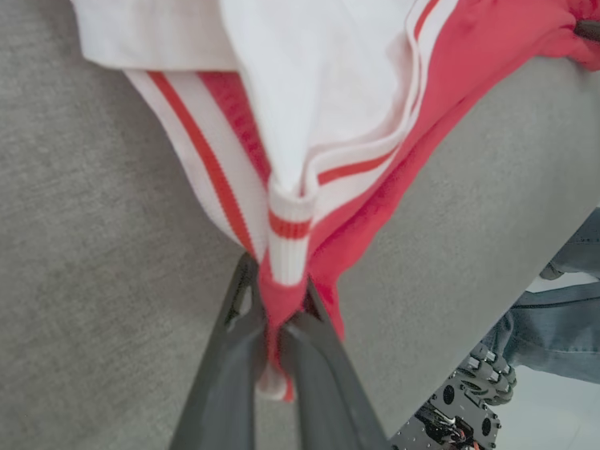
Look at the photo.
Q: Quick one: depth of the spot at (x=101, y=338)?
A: 4.7 inches
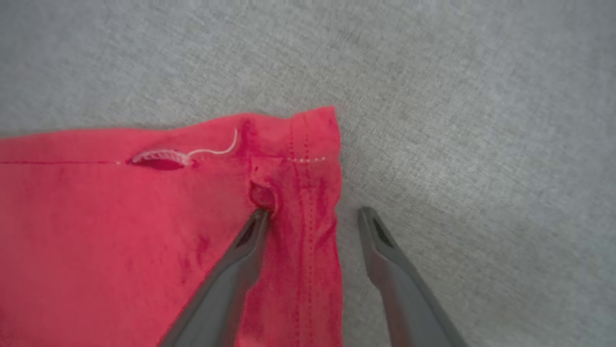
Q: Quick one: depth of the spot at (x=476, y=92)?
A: 4.3 inches
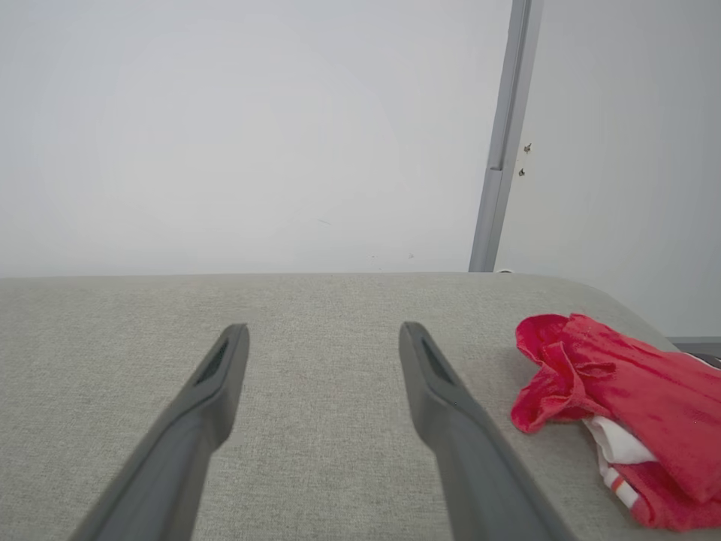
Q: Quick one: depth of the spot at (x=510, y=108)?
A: 23.2 inches
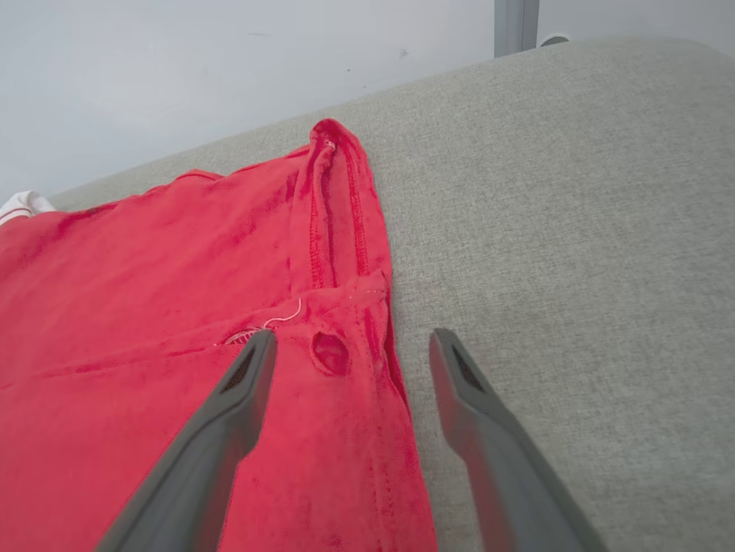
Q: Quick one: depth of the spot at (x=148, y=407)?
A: 6.7 inches
